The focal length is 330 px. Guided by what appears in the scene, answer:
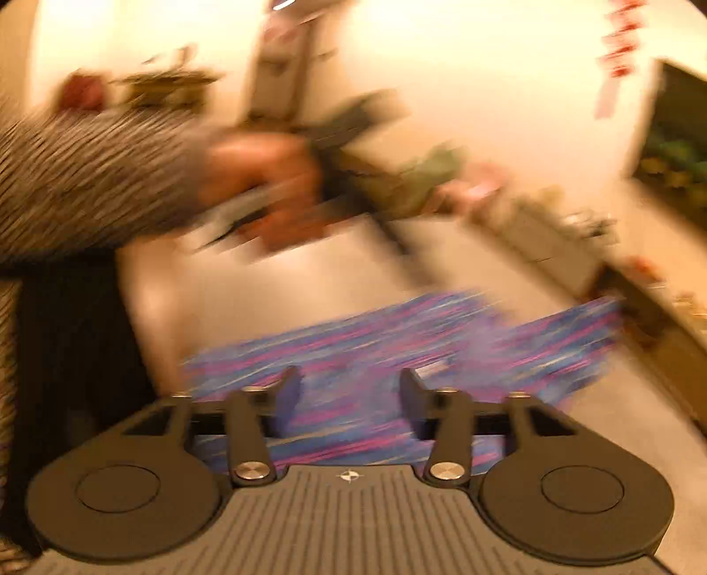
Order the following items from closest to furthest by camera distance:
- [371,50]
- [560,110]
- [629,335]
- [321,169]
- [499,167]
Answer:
[321,169] → [629,335] → [560,110] → [499,167] → [371,50]

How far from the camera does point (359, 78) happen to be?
3338mm

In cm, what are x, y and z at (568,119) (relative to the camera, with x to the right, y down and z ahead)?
(138.2, -110.5, 152.6)

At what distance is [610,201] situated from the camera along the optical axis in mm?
1421

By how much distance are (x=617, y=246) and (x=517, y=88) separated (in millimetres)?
1281

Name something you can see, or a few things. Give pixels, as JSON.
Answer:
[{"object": "shirt", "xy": [375, 353]}]

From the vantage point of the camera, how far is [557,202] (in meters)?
1.752

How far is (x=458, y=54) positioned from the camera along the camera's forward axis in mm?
2127

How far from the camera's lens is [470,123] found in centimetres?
223.2

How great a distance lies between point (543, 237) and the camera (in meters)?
1.568

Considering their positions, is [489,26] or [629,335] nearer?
[629,335]

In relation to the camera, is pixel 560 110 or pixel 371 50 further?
pixel 371 50

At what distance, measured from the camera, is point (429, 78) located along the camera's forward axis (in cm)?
247.3

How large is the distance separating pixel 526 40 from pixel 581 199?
1.235 metres

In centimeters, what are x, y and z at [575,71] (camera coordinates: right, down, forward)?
(143.3, -141.1, 135.4)

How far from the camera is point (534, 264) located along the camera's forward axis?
1.638m

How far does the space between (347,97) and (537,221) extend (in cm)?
304.9

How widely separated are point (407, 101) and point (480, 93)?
0.889 m
